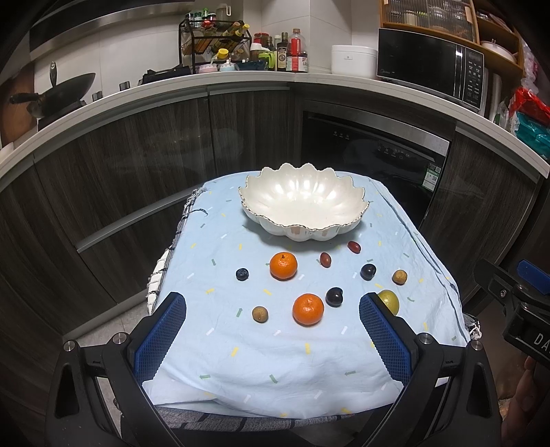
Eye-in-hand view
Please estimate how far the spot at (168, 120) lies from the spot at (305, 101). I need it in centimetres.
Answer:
That's roughly 54.2 cm.
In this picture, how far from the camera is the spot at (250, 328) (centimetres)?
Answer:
Around 27.9 cm.
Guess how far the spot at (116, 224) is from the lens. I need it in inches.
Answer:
Roughly 21.9 in.
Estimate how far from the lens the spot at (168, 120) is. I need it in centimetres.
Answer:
About 51.3 cm.
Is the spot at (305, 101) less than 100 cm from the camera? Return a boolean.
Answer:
True
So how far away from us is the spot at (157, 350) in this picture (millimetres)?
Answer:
The camera is 69 mm from the spot at (157, 350).
